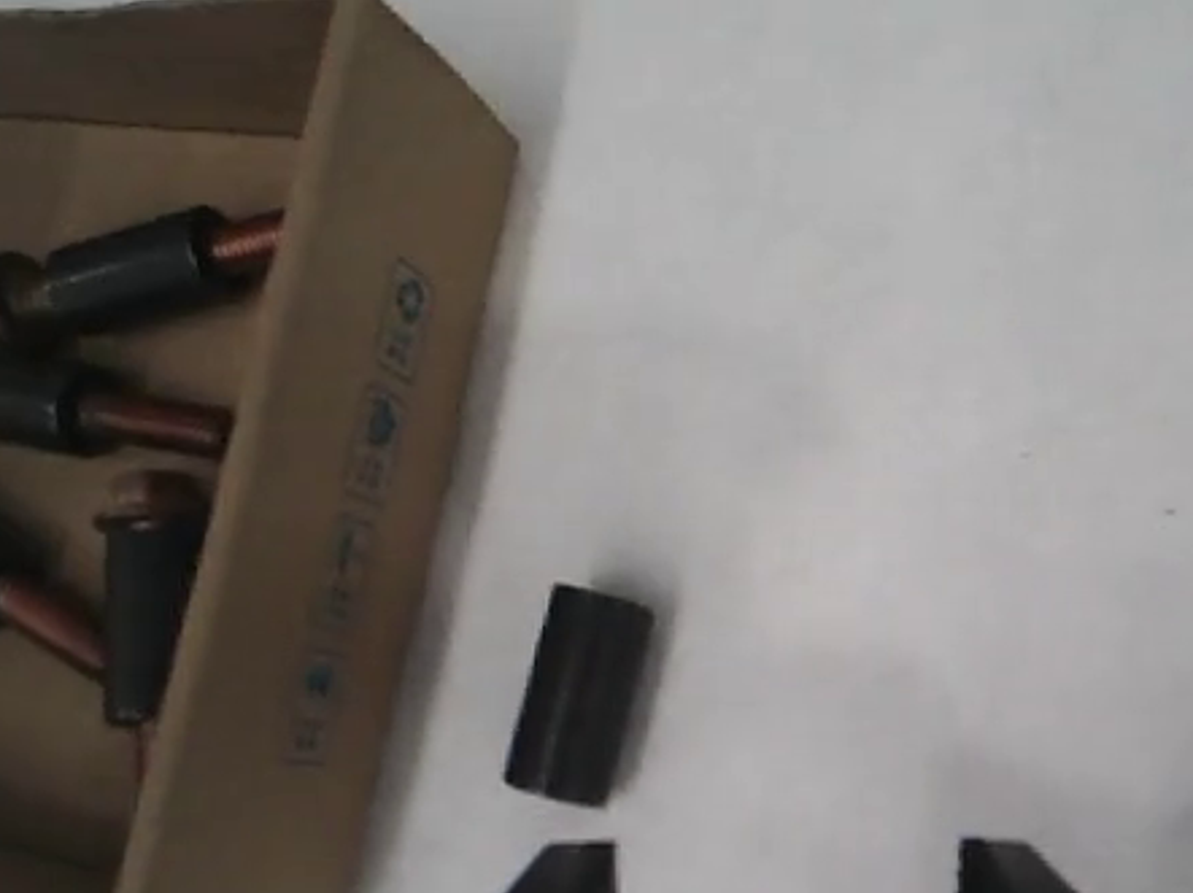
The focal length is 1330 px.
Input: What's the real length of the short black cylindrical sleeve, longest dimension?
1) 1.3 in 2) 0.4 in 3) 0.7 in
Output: 1
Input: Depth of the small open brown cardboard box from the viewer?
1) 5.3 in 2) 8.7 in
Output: 2
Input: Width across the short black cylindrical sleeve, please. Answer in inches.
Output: 0.7 in.
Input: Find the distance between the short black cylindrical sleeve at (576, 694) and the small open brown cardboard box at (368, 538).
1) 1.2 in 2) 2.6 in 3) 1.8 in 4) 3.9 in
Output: 3
